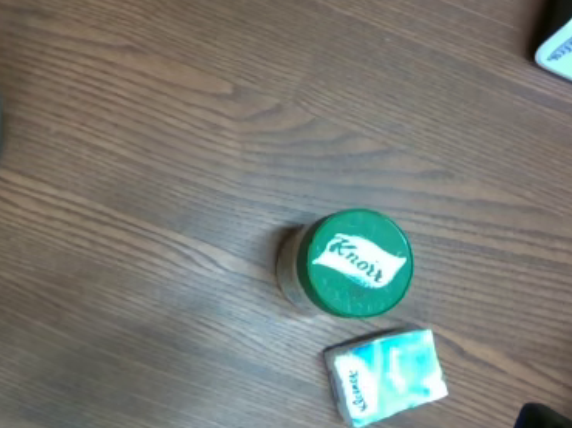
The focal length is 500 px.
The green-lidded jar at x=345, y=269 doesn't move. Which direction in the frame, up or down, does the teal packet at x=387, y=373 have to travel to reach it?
Up
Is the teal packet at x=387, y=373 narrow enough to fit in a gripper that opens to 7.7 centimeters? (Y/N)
Y
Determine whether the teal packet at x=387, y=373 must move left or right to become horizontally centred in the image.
Left
